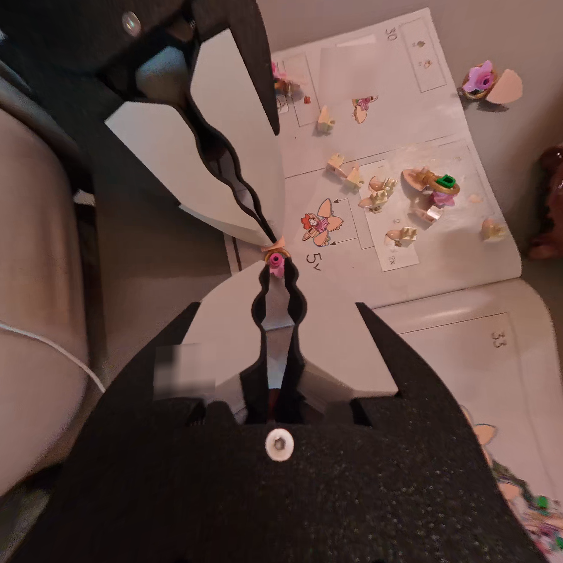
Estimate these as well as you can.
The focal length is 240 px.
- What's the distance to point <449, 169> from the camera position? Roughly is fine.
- approx. 0.16 m
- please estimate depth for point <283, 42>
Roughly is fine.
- approx. 0.18 m
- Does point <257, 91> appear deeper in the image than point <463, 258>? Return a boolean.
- false
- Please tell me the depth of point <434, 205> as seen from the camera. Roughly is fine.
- approx. 0.15 m
